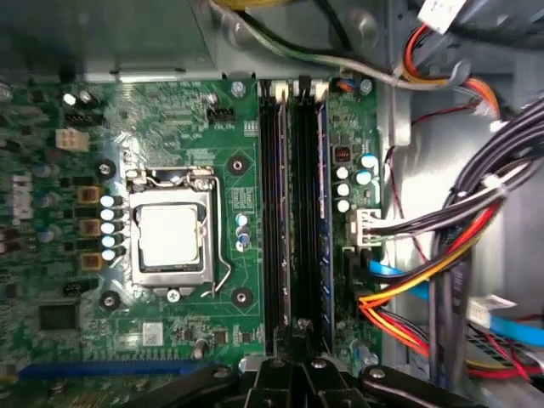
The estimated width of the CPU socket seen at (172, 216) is 1.8 inches.
